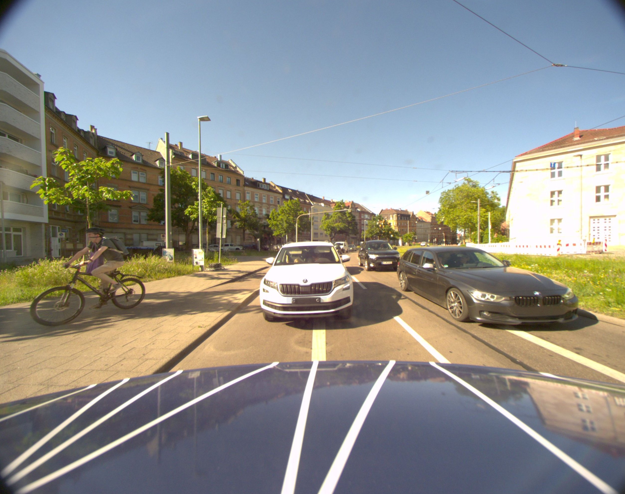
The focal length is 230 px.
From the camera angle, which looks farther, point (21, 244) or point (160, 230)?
point (160, 230)

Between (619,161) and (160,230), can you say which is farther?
(160,230)

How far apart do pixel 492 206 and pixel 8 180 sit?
79.8m

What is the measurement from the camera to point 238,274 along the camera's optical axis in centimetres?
1267

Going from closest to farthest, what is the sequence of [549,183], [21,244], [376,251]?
1. [376,251]
2. [21,244]
3. [549,183]

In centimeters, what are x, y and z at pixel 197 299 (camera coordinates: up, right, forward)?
(-162, -353, 700)

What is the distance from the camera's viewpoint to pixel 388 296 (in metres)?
7.03

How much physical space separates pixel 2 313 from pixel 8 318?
0.79 meters

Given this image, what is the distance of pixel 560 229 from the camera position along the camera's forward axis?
28.0m

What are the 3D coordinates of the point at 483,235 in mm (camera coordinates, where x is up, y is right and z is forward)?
(1981, 30985, 40595)

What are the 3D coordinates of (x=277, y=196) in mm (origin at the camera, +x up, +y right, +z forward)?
(14245, -10116, 64998)

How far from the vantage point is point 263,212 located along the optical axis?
201ft

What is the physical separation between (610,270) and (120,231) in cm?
5262

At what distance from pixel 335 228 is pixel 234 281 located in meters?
47.0

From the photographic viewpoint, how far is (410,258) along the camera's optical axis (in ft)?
22.4

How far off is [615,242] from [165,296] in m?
42.7

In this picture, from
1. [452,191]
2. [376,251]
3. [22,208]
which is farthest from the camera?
[452,191]

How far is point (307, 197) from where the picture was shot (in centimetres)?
7879

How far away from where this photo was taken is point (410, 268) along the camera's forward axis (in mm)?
6386

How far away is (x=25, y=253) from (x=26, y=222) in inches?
135

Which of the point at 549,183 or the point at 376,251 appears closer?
the point at 376,251

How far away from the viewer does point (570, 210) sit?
27044 mm

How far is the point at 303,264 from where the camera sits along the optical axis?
522 centimetres
